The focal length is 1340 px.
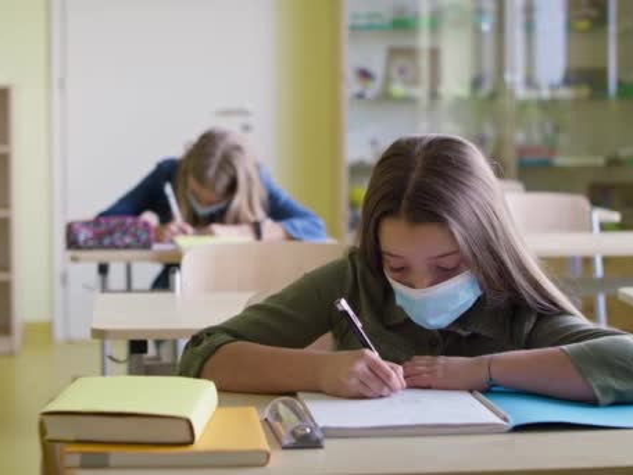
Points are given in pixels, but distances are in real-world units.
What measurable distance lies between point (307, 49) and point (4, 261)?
1904mm

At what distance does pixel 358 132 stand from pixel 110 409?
5733mm

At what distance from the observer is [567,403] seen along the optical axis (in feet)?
5.46

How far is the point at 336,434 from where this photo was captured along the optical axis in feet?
4.86

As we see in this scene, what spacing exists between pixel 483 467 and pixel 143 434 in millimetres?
345

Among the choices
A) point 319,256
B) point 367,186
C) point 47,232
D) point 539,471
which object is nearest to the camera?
point 539,471

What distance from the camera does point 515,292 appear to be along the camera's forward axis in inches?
74.3

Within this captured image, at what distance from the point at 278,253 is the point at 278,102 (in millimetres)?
3950

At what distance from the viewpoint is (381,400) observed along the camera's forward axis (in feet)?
5.35

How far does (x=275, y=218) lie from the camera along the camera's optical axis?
15.4ft

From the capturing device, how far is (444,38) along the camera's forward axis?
716 cm

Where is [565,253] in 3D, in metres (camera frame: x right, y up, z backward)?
(0.72, -0.05, -3.87)

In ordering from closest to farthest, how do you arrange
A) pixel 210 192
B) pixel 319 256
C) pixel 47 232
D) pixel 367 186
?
pixel 367 186 → pixel 319 256 → pixel 210 192 → pixel 47 232

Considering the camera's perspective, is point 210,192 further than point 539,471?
Yes

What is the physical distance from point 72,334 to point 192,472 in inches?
220

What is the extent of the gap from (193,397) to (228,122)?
554cm

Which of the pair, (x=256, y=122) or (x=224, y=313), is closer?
(x=224, y=313)

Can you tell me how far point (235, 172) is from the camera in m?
4.50

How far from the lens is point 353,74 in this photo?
7011 mm

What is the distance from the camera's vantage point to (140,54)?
681cm

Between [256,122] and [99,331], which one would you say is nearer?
[99,331]

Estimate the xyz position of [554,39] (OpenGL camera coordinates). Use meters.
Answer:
(1.27, 1.05, -7.18)

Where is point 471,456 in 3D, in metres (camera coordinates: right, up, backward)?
(0.16, -0.23, -1.40)
